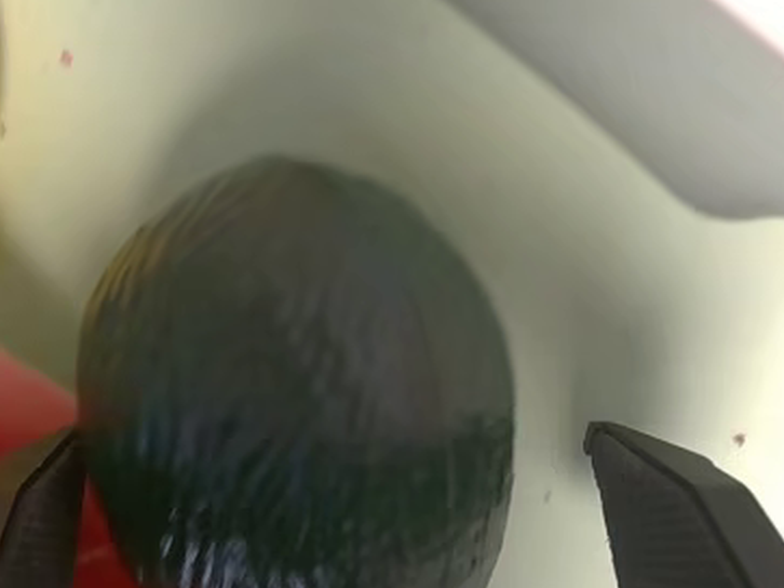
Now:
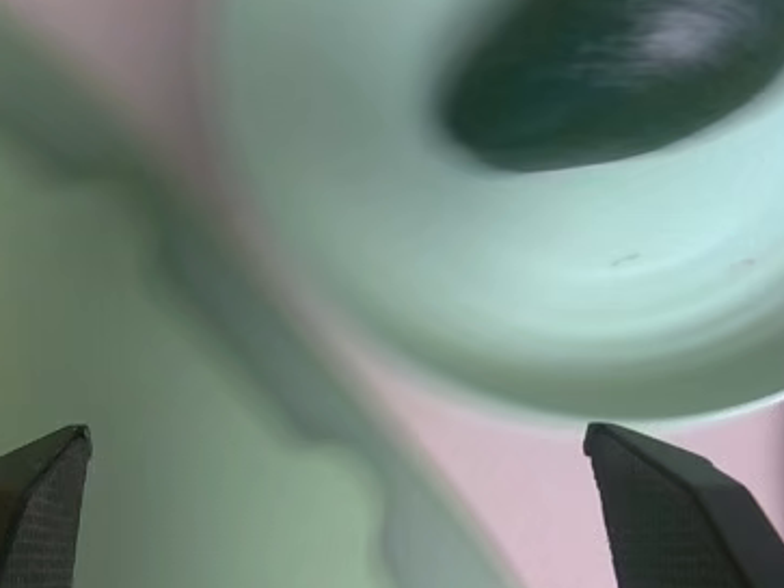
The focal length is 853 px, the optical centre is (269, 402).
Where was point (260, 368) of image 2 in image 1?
[596, 85]
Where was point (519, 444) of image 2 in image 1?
out of view
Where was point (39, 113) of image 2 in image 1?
out of view
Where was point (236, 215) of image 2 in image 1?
out of view
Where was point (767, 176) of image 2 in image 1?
out of view
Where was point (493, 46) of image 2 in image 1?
out of view
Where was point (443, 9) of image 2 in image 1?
out of view
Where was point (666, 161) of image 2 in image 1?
out of view
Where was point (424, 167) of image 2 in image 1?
out of view
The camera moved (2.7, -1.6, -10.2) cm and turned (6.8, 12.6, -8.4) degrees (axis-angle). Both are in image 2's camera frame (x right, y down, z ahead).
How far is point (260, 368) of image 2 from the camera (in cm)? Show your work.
Match in image 1: (596, 85)
Lens distortion: small
With the camera's turn undone = (596, 85) rotated by (-6.8, -12.6, 8.4) degrees = (419, 244)
Shift in x = 419 - 260 = 159 px
Pixels from centre = 419 - 269 = 150 px
Depth = (focal length · move right - pixels from centre · move ahead) / shift = (853 · 2.7 - 150 · (-10.2)) / 159 = (2303.1 - (-1530)) / 159 = 3833.1 / 159 = 24.1 cm
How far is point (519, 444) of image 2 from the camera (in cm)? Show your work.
Match in image 1: out of view, so can't triangulate
Depth by eye ≈ 22.9 cm
